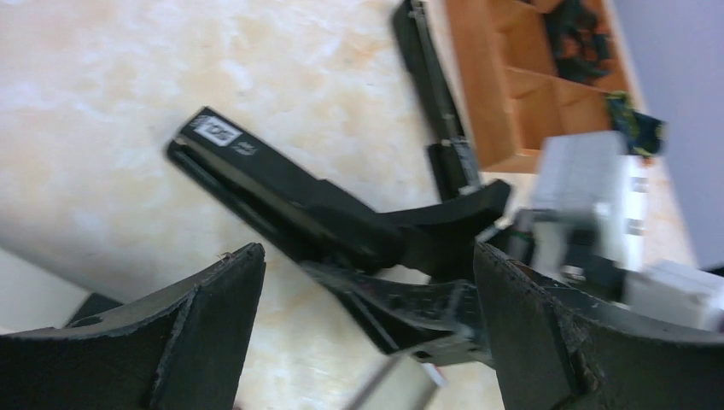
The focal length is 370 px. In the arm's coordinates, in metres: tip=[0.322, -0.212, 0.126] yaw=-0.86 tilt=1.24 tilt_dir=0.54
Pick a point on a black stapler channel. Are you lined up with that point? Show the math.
Black stapler channel: at (310, 218)
Spot straight below the gripper: (288, 283)
Gap right in the picture ≈ -0.007 m (as if seen from straight overhead; perspective puts the point's pixel right of the landing spot)
Gap up in the picture ≈ 0.029 m
Picture right, in the arm's axes = (cos(yaw), sin(yaw)) = (cos(-0.86), sin(-0.86)) = (0.652, -0.758)
Picture up, in the arm's axes = (-sin(yaw), cos(yaw)) = (0.758, 0.652)
Move = gap right · picture right + gap up · picture up = -0.007 · (0.652, -0.758) + 0.029 · (0.758, 0.652) = (0.017, 0.024) m
Goal = tip + move = (0.322, -0.212) + (0.017, 0.024) = (0.339, -0.188) m
Distance to move = √(0.017² + 0.024²) = 0.029 m
Lined up (within 0.02 m)? 0.029 ≥ 0.02, so no
